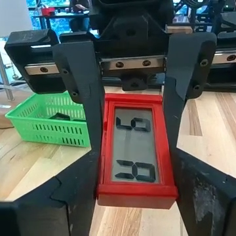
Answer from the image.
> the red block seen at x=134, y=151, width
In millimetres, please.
Around 33 mm
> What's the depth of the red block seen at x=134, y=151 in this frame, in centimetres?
Around 10.5 cm
